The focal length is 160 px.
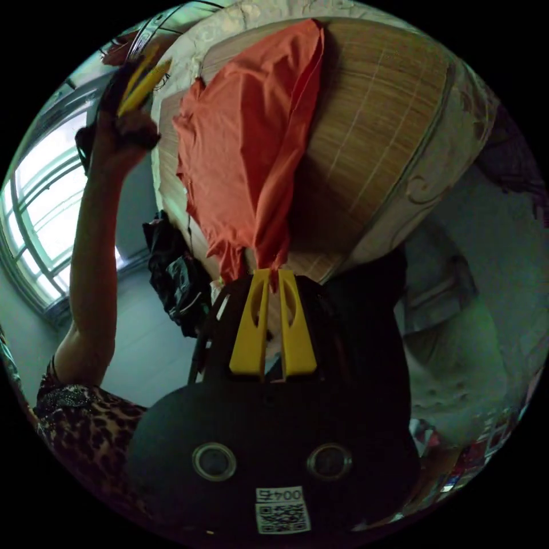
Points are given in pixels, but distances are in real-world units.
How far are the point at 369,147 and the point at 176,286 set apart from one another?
3.455 ft

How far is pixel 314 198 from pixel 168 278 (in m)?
0.99

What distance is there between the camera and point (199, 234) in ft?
2.20

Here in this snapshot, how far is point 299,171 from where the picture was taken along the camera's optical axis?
23.7 cm

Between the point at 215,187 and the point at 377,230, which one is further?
the point at 215,187

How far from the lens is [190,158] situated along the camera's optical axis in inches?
17.26

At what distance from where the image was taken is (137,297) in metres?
1.72

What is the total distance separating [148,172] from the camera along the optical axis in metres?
1.22

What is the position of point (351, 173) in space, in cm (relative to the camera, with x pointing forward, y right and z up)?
(18.6, 11.1, 15.1)

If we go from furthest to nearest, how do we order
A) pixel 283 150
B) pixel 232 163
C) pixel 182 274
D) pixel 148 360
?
pixel 148 360, pixel 182 274, pixel 232 163, pixel 283 150

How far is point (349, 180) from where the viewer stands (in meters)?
0.19

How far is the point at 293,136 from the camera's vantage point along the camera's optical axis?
0.19 m

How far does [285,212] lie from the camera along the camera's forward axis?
240 mm

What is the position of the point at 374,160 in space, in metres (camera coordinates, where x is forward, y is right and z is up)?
(0.155, 0.135, 0.157)

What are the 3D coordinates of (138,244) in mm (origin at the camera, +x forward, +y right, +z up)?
(1752, -1965, 475)

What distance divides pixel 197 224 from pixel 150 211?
1744mm

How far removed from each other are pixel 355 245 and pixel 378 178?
113mm

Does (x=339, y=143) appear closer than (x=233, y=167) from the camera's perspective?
Yes

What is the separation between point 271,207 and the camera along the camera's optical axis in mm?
227

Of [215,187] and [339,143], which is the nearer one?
[339,143]

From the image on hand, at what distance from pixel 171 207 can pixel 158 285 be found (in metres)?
0.52

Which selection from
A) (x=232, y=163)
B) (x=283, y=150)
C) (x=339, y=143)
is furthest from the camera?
(x=232, y=163)

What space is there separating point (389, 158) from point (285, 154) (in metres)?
0.16
